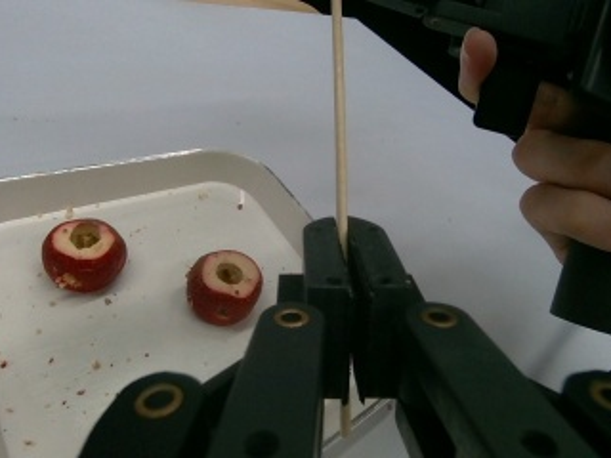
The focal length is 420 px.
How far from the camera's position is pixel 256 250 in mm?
206

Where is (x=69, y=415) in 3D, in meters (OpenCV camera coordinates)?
(-0.075, 0.059, 0.129)

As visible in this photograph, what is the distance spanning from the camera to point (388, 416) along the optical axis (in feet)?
0.564

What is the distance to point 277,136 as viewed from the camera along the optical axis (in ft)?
0.951

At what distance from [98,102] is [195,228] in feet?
0.376

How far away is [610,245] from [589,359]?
0.156 metres

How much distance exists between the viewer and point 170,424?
0.051m

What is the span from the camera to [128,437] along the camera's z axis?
49mm

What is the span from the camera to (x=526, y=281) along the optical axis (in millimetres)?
272

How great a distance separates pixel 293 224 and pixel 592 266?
0.130m

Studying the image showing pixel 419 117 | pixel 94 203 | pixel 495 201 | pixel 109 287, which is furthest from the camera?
pixel 419 117

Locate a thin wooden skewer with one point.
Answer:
[340,115]

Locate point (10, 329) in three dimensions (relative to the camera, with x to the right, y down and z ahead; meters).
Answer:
(-0.103, 0.035, 0.141)

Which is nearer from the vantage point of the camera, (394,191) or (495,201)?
(394,191)

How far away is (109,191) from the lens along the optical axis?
19.3 cm

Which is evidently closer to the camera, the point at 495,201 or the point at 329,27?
the point at 495,201

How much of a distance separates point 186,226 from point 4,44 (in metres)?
0.182

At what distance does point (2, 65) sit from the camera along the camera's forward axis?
23.9cm
